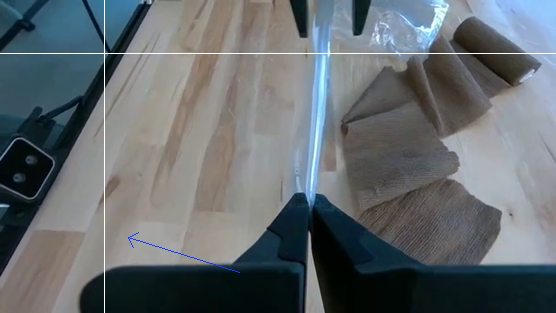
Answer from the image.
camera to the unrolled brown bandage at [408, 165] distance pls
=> 263 millimetres
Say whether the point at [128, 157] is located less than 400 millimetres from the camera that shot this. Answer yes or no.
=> yes
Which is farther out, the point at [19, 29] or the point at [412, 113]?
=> the point at [19, 29]
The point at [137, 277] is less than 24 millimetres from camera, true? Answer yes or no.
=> no
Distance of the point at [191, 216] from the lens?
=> 250 millimetres
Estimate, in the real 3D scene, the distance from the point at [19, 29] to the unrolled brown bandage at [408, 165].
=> 2209 millimetres
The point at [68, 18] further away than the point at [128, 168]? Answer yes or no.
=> yes
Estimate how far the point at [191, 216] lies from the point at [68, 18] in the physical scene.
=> 2020 millimetres
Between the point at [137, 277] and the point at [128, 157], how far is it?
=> 283 millimetres
